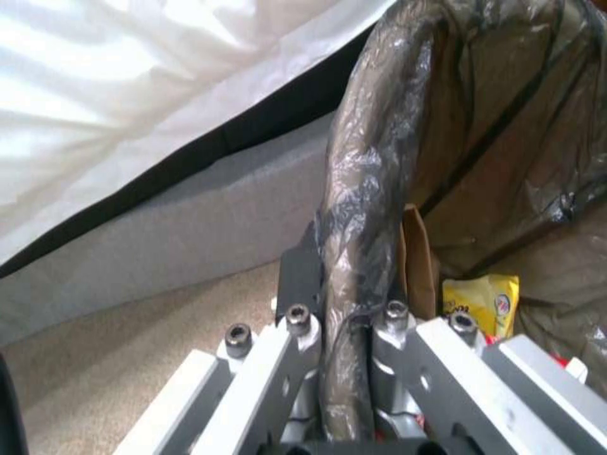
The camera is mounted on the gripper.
depth from camera for the spot at (234, 167)
Report lengths in mm.

Roughly 545mm.

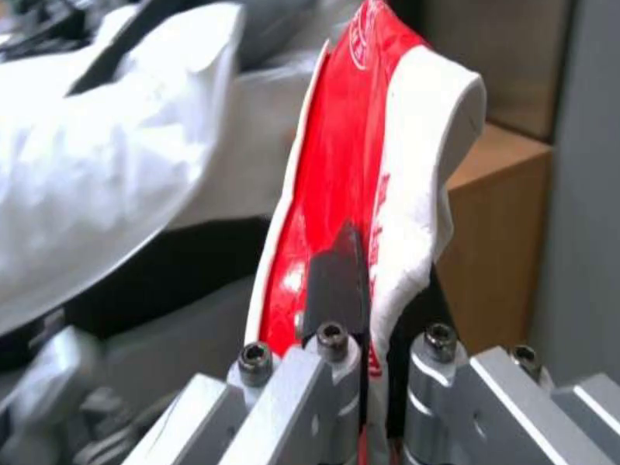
depth from camera for the spot at (237, 36)
Report lengths in mm.

Roughly 747mm.

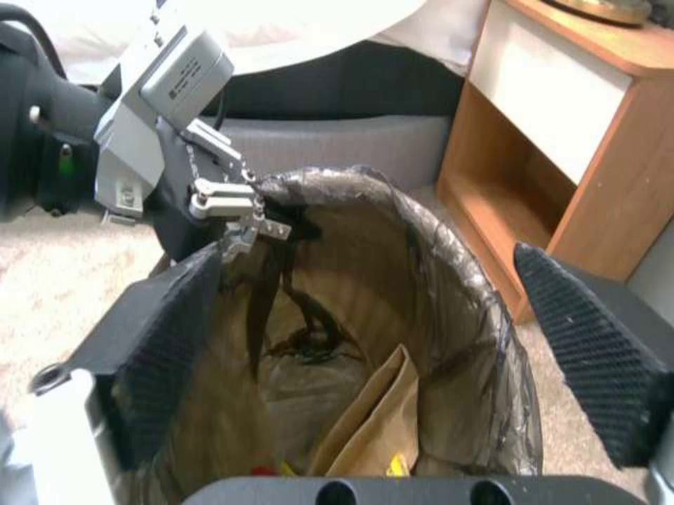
depth from camera for the spot at (630, 262)
Report lengths in mm.

Roughly 794mm.

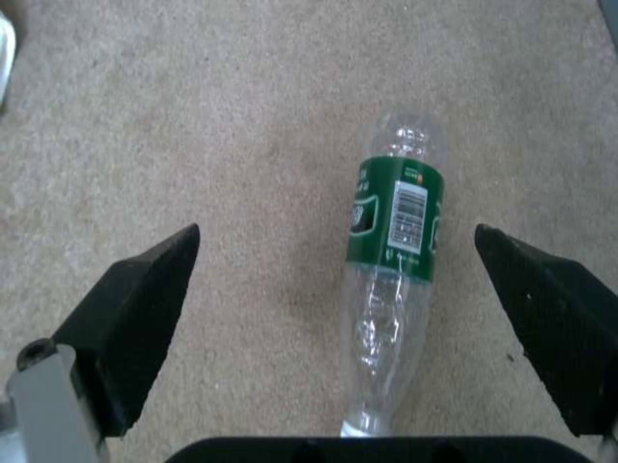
depth from camera for the spot at (547, 426)
Report lengths in mm.

Roughly 230mm.

